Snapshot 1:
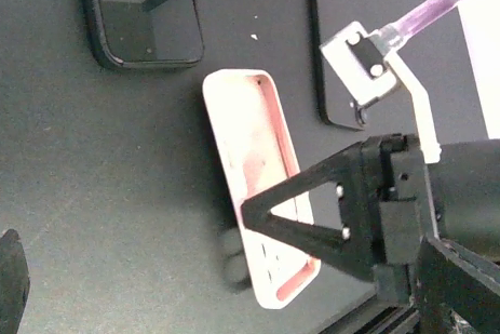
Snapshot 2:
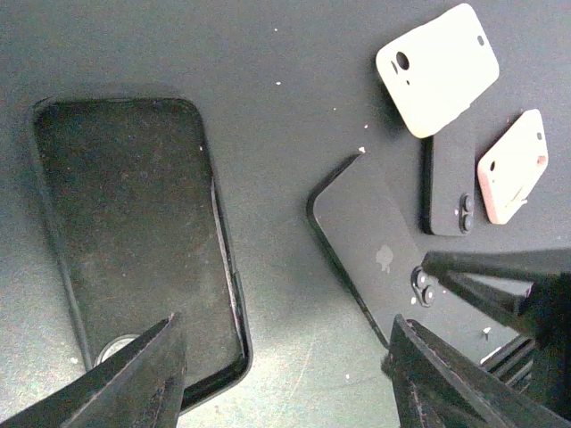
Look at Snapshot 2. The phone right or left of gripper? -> right
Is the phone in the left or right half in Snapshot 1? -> left
